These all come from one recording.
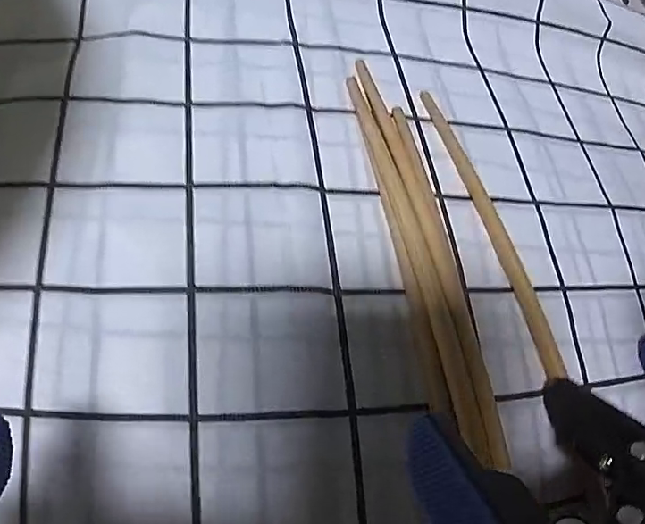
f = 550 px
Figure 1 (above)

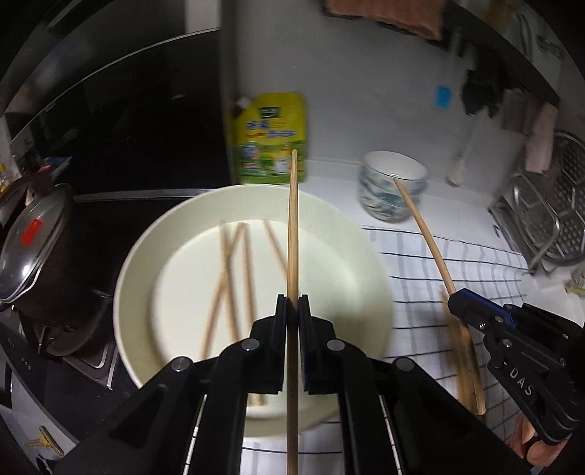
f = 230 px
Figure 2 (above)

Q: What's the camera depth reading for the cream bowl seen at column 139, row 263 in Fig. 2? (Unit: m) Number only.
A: 0.220
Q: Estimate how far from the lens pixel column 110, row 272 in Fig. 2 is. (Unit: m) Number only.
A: 0.228
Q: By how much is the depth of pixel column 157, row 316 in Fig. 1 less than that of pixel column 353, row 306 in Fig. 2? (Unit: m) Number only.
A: 0.096
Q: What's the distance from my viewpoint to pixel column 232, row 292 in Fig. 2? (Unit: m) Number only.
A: 0.252
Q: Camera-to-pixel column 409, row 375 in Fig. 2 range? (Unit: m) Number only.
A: 0.058
